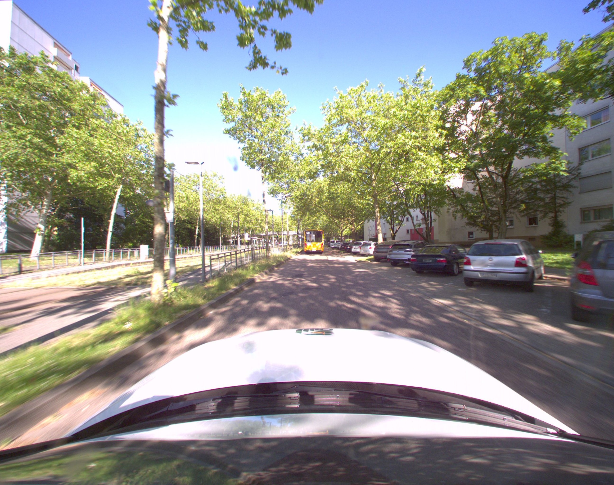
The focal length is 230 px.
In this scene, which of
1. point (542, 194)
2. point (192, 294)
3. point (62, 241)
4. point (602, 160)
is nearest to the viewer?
point (192, 294)

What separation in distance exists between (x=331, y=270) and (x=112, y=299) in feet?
29.4

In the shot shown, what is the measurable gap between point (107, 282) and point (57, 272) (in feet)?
19.0

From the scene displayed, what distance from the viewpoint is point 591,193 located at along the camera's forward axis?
20.5 metres

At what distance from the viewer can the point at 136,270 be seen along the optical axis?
40.4 feet

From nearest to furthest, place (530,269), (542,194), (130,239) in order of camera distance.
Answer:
(530,269), (542,194), (130,239)

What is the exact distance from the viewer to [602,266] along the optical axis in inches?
146

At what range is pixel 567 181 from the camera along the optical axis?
69.3ft

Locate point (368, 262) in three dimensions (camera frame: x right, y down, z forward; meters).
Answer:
(4.08, 1.51, 16.38)

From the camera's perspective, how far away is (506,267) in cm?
644

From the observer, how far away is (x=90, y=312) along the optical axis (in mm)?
4919

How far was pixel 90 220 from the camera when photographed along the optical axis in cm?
4236

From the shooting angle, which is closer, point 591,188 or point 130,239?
point 591,188

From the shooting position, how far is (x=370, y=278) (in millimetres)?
9537

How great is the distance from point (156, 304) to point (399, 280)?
7747 mm

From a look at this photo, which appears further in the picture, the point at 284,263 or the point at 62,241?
the point at 62,241

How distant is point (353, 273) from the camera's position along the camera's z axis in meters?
11.1

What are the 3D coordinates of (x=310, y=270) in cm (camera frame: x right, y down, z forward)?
(-2, 156, 1253)

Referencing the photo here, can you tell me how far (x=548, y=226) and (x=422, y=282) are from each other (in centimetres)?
2641

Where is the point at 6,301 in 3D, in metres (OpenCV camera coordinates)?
(-8.49, 1.67, 6.39)

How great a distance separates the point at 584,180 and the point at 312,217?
4120 cm

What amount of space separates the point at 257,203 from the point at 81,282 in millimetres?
46025

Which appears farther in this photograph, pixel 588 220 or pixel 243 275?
pixel 588 220
